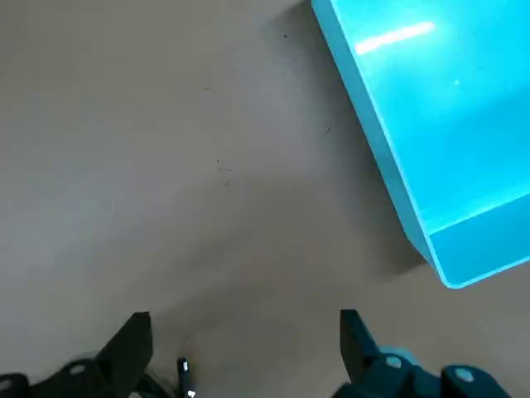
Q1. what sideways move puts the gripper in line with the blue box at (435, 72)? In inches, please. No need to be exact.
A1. For the blue box at (435, 72): 7 inches right.

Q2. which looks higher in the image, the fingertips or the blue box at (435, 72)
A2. The blue box at (435, 72) is higher in the image.

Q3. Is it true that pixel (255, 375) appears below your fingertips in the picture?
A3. Yes.

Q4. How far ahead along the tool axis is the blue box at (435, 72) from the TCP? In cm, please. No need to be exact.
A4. About 21 centimeters along the axis.

